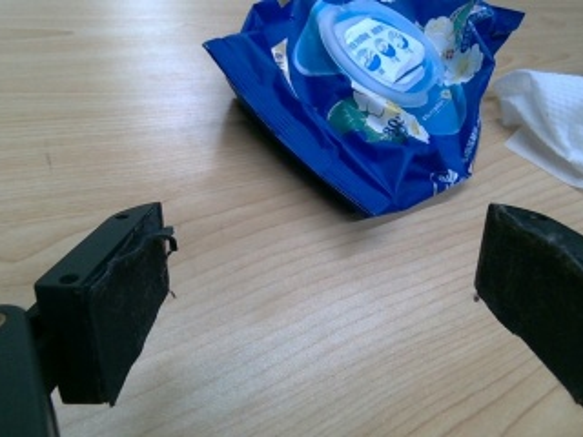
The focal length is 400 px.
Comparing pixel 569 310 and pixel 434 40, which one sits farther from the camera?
pixel 434 40

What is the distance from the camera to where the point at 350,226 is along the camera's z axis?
179 mm

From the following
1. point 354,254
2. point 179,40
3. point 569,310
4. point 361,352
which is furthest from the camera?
point 179,40

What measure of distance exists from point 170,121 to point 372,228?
0.113m

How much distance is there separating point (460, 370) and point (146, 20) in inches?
10.56

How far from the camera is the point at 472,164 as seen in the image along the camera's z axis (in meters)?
0.215

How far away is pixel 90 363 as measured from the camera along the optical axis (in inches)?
2.59

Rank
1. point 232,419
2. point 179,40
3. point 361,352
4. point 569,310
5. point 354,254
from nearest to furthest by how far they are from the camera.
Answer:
1. point 569,310
2. point 232,419
3. point 361,352
4. point 354,254
5. point 179,40

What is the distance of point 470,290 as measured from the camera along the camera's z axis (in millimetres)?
170

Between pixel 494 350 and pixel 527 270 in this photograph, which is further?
pixel 494 350

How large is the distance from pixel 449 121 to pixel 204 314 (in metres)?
0.178

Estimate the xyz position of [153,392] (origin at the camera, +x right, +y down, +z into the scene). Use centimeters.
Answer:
(-4.2, 5.3, 11.8)

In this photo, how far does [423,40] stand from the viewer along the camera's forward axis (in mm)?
255

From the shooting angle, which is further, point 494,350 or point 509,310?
point 494,350

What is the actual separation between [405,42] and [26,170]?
0.703 feet

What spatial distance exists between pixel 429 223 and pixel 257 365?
109 millimetres

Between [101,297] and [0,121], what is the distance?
0.518ft

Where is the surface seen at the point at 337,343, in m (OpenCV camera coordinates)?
(0.017, 0.045, 0.141)

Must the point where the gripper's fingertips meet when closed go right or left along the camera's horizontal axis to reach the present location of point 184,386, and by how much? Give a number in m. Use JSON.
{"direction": "left", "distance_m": 0.040}

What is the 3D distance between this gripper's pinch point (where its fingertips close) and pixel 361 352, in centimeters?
5.2

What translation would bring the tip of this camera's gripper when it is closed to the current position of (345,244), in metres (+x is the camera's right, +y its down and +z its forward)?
(0.016, 0.004, 0.058)

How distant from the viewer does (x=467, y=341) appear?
154 millimetres

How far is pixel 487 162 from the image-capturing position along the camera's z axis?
0.772 ft

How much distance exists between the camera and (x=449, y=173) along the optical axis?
0.203m

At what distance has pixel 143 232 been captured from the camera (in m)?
0.087

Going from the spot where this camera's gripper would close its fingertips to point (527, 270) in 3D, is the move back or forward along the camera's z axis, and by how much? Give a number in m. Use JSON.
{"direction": "back", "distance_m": 0.033}

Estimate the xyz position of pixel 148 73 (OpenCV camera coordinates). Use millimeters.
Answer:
(-81, -82, 220)
